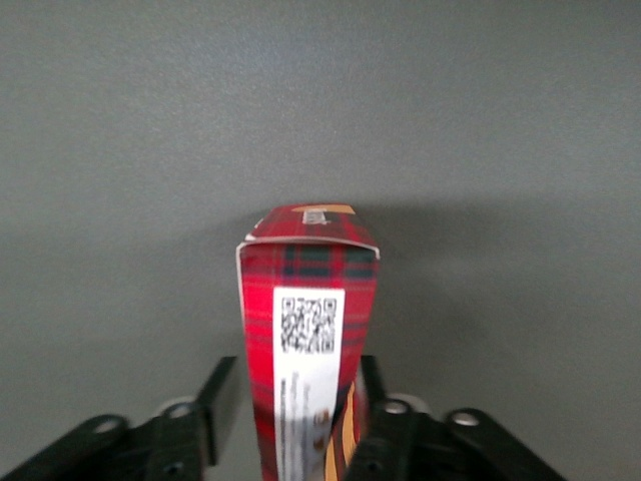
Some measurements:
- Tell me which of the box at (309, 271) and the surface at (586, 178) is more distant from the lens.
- the surface at (586, 178)
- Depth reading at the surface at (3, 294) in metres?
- around 0.209 m
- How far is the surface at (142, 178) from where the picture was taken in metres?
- around 0.199 m
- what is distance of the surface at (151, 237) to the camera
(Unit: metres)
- around 0.205 m
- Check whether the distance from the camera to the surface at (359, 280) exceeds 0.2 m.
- no
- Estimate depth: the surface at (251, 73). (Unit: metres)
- around 0.191 m
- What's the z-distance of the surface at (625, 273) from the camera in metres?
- around 0.217 m
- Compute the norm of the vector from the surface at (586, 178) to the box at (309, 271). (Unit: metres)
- around 0.181 m
